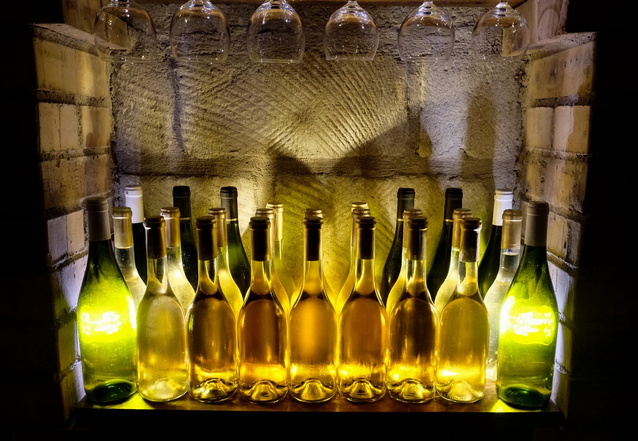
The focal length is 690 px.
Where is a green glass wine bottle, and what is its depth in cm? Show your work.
Position in the image: (106, 315)
Edge pixels: (96, 198), (111, 400)
Apparent size = sqrt((111 - 96)**2 + (400 - 198)**2) = 203 px
True size ~ 30.0 cm
Depth = focal length * true size / apparent size = 690 * 30.0 / 203 = 102.0 cm
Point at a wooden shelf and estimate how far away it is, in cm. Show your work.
Position in the image: (327, 412)
Edge pixels: (74, 412), (561, 416)
Apparent size = sqrt((561 - 74)**2 + (416 - 412)**2) = 487 px
True size ~ 67.9 cm
Depth = focal length * true size / apparent size = 690 * 67.9 / 487 = 96.2 cm
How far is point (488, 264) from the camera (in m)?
1.197
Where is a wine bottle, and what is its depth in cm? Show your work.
Position in the image: (529, 322)
Edge pixels: (523, 406), (538, 201)
Apparent size = sqrt((538 - 523)**2 + (406 - 201)**2) = 206 px
True size ~ 29.9 cm
Depth = focal length * true size / apparent size = 690 * 29.9 / 206 = 100.2 cm
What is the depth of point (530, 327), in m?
1.008
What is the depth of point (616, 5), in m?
0.916
